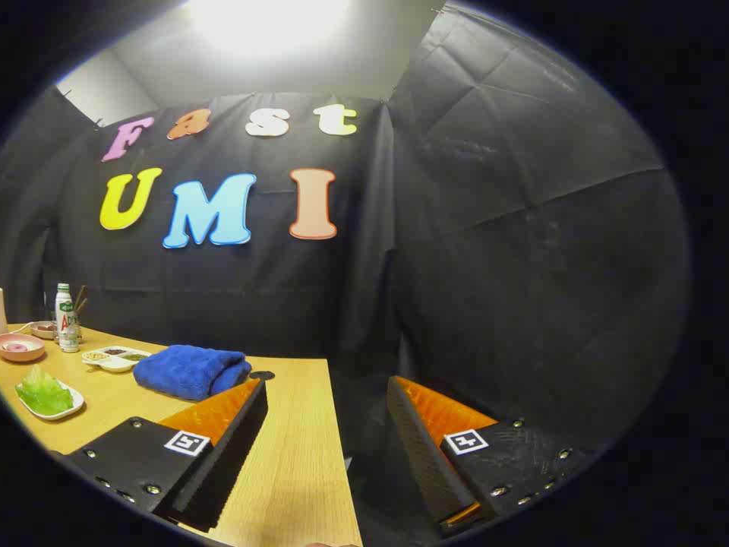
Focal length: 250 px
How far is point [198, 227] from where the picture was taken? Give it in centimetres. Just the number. 59.6
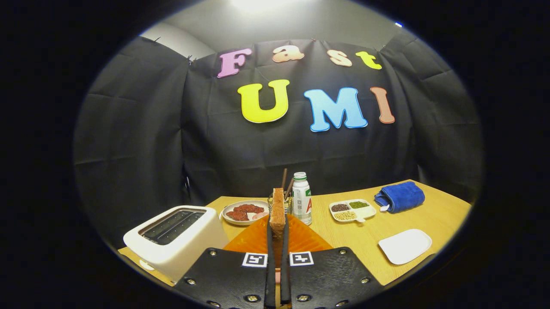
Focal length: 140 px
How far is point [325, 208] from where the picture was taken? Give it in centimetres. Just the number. 52.6
